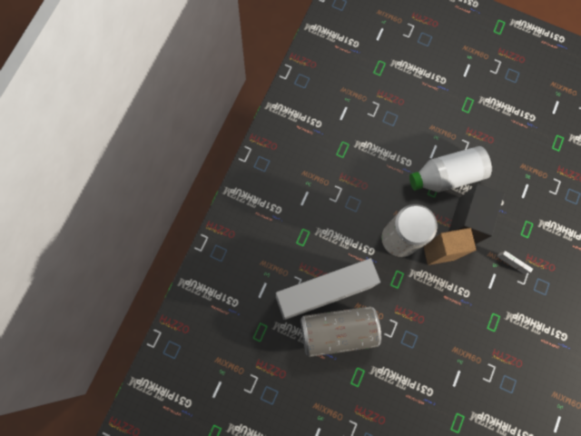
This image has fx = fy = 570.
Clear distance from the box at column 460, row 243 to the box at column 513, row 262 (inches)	3.0
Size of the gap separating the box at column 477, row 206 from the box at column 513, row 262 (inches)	1.8
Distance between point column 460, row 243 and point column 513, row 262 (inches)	6.0
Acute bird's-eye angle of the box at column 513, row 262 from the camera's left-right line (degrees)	34
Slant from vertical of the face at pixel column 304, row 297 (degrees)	90
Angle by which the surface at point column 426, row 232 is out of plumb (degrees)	89
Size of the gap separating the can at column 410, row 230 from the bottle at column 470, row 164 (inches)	2.0
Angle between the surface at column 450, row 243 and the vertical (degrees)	90
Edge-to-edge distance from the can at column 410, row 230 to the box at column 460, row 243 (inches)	0.4
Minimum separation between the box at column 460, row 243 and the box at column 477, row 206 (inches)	0.2
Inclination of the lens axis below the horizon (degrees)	77
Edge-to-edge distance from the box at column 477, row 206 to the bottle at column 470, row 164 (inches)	0.6
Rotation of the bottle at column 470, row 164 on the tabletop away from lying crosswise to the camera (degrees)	17
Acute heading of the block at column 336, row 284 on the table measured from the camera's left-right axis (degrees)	20
